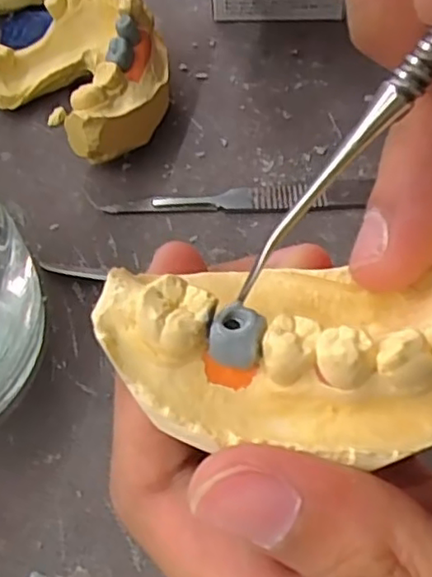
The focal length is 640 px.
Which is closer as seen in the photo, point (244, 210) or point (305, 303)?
point (305, 303)

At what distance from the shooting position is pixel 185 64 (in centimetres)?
25.0

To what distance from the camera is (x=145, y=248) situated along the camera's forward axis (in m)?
0.198

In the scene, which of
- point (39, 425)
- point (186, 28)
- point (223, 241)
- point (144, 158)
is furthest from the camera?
point (186, 28)

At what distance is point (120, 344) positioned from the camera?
0.093 meters

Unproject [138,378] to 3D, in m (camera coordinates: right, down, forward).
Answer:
(-0.011, 0.013, 0.093)

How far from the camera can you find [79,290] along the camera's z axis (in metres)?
0.189

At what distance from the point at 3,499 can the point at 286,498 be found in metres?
0.096

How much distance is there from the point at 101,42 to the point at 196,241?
9.0cm

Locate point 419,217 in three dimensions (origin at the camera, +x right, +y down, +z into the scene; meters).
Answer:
(0.028, -0.010, 0.089)

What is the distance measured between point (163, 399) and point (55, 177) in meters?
0.145

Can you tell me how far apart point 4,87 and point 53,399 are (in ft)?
0.415

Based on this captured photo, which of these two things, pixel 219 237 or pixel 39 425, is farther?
pixel 219 237

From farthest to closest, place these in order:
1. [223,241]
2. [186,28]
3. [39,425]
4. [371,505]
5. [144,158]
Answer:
[186,28] → [144,158] → [223,241] → [39,425] → [371,505]

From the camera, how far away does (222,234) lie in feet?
0.655

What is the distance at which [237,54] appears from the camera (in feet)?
0.831

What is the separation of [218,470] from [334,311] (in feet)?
0.102

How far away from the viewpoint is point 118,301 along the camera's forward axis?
9.3 centimetres

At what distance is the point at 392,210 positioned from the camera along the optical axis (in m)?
0.090

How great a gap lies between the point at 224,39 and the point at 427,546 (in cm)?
22.6

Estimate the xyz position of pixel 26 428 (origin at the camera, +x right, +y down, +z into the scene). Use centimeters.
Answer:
(-4.9, 3.6, 16.5)

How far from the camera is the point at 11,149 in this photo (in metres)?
0.228

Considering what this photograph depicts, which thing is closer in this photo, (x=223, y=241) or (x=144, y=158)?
(x=223, y=241)
